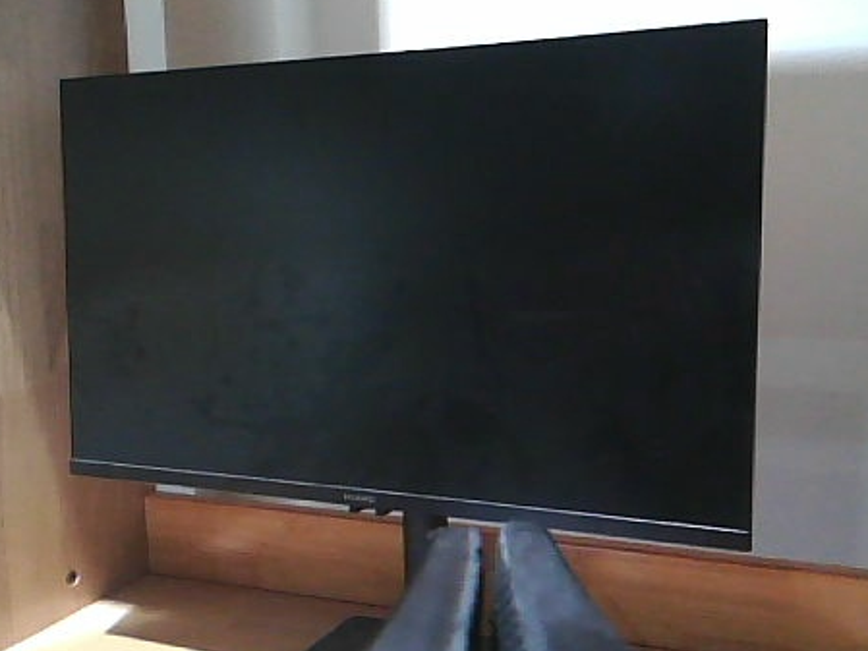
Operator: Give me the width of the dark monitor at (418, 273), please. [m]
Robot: 0.326 metres.
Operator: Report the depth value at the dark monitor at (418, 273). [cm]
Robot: 66.1 centimetres.
